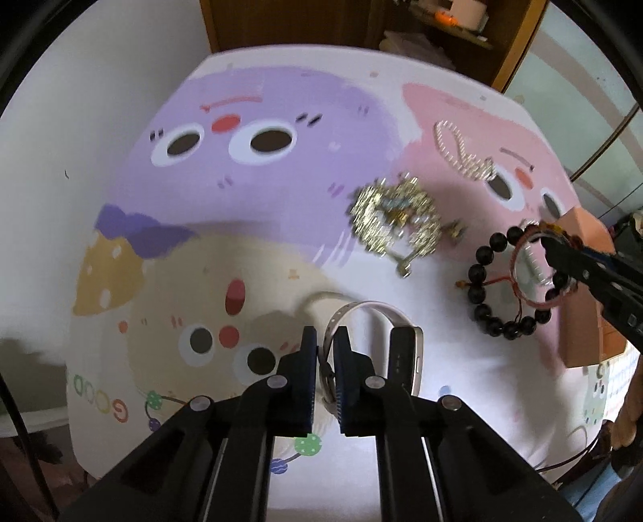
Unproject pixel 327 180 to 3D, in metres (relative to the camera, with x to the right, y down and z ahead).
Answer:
(0.006, -0.076, 0.195)

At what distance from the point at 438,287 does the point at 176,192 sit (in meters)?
0.234

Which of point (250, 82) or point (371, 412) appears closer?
point (371, 412)

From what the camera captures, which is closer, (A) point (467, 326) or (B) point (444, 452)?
(B) point (444, 452)

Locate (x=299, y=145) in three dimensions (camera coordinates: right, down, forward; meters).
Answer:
(-0.019, -0.118, 0.208)

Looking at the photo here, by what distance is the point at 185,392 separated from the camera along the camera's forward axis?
0.453ft

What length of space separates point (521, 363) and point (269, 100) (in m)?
0.373

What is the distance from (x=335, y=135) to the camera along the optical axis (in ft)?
0.702

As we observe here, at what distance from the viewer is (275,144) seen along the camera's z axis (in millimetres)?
208

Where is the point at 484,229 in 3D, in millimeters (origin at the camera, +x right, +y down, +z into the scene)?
(151, -39, 187)

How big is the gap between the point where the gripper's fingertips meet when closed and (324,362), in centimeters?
1.5

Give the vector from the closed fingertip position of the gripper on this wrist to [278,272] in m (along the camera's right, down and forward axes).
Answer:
(-0.028, -0.035, 0.037)

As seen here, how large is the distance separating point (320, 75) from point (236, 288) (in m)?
0.299

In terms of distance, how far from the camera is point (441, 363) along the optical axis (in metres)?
0.151

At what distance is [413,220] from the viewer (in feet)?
0.601

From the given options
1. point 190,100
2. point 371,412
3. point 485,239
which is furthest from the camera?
point 190,100

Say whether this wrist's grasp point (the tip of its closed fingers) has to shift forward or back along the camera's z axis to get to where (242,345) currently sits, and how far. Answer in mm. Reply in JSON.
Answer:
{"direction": "forward", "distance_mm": 20}

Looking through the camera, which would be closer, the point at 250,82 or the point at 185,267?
the point at 185,267

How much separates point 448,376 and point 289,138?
243mm

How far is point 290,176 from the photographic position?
0.195 metres

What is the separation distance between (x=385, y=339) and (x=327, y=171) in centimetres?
14.1

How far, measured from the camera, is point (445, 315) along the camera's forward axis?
16.2cm

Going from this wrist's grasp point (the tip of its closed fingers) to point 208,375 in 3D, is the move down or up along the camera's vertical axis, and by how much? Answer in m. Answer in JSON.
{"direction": "down", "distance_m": 0.034}

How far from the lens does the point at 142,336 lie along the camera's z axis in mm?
148

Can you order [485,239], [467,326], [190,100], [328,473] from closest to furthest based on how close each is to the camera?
[328,473], [467,326], [485,239], [190,100]

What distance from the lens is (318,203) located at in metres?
0.187

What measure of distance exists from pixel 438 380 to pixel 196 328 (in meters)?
0.172
